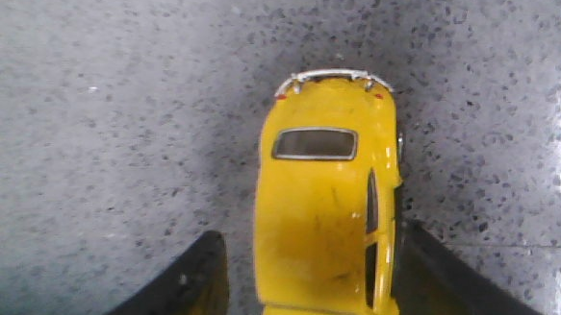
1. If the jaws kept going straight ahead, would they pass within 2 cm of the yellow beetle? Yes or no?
Yes
